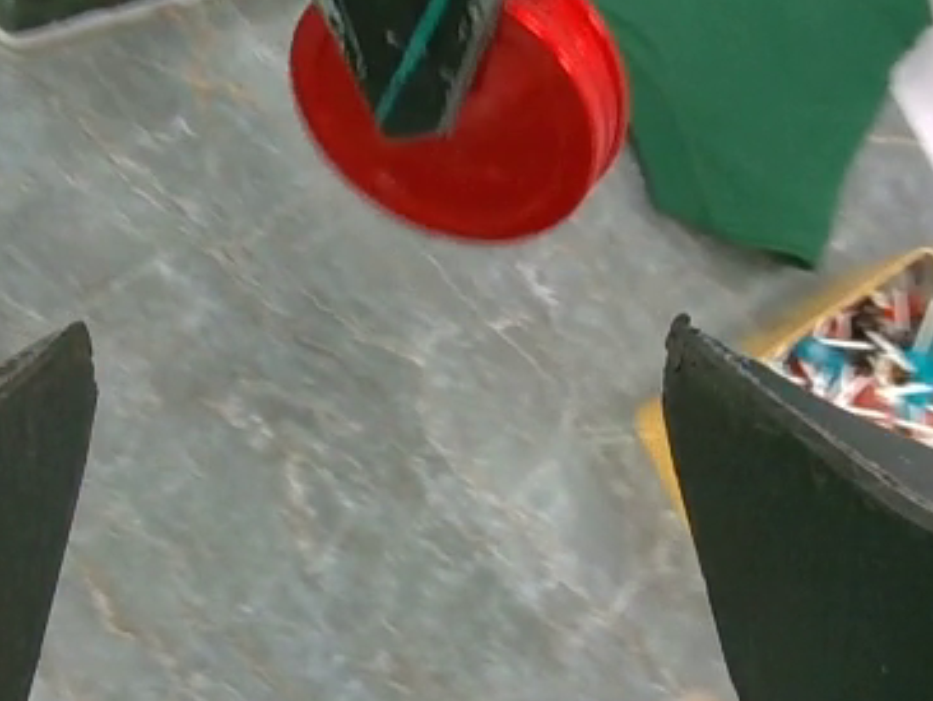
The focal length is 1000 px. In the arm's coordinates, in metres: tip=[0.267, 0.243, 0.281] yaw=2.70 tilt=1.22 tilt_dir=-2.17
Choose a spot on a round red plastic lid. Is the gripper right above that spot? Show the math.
Round red plastic lid: pixel (539, 131)
Where the gripper would land: (120, 473)
Offset right in the image ~ 0.030 m
Offset up in the image ~ 0.041 m
Image right, in the arm's axes = (cos(yaw), sin(yaw)) = (cos(2.70), sin(2.70)) = (-0.904, 0.427)
Image up, in the arm's axes = (-sin(yaw), cos(yaw)) = (-0.427, -0.904)
Move = offset right * image right + offset up * image up = 0.030 * (-0.904, 0.427) + 0.041 * (-0.427, -0.904) = (-0.045, -0.024) m
New position = tip + move = (0.267, 0.243) + (-0.045, -0.024) = (0.222, 0.219) m
Length of the move = sqrt((-0.045)**2 + (-0.024)**2) = 0.051 m
Lined up (within 0.02 m)? 0.051 >= 0.02, so no
